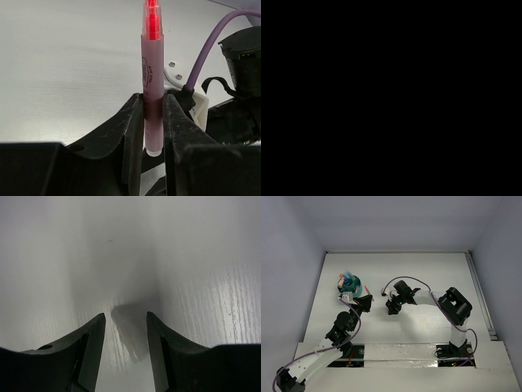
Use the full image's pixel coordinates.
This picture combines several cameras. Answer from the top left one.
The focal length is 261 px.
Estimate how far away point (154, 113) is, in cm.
14.0
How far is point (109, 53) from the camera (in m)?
0.451
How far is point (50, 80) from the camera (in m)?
0.358
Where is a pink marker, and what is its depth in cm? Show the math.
Location: (152, 60)
Endpoints: (142, 68), (163, 67)
Size in pixels = √((163 - 142)² + (68 - 67)²) = 21 px
True size ≈ 1.1 cm
Depth = focal length · true size / size in pixels = 261 · 1.1 / 21 = 13.7 cm
